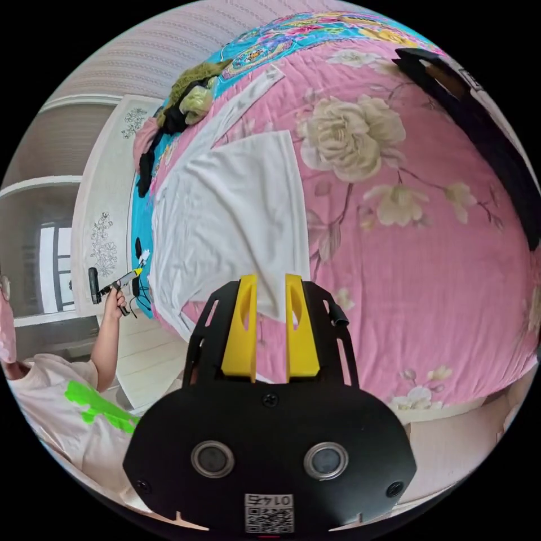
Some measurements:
1. Is it the case that pixel (211, 185) lies farther from the camera than pixel (280, 169)?
Options: Yes | No
Yes
2. Between pixel (247, 146) and pixel (280, 169), what's the distance?
Options: 21.8 centimeters | 81.8 centimeters | 11.3 centimeters | 42.3 centimeters
11.3 centimeters
3. depth from camera for pixel (279, 209)
Options: 23.5 centimeters | 34.5 centimeters | 16.1 centimeters | 50.5 centimeters
23.5 centimeters
4. When you look at this photo, can you tell me which of the two, pixel (298, 191) or pixel (335, 207), is positioned farther away from the camera that took it?
Options: pixel (335, 207) | pixel (298, 191)
pixel (298, 191)
5. What is the Euclidean distance between pixel (298, 191) and pixel (279, 209)?
Options: 0.8 centimeters | 4.0 centimeters | 1.8 centimeters | 0.4 centimeters
4.0 centimeters
6. Need depth of pixel (235, 332) from the camera.
Options: 15.8 centimeters | 7.4 centimeters
7.4 centimeters
